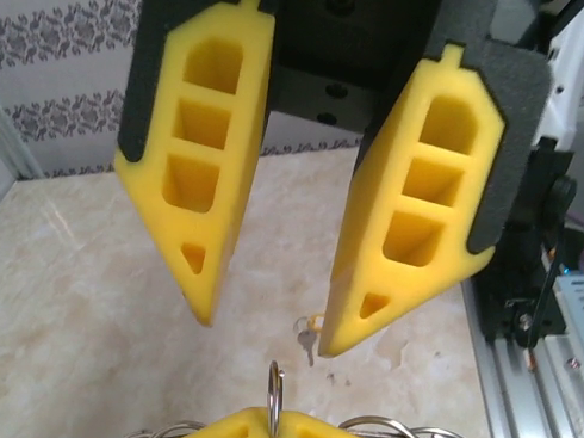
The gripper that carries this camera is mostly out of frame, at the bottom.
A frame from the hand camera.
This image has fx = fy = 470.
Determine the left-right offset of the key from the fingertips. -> Laterally, the key lies away from the gripper tips by 3.3 cm to the right.
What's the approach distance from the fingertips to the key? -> Along the gripper's pointing direction, the key lies ahead of the fingertips by 32.2 cm.
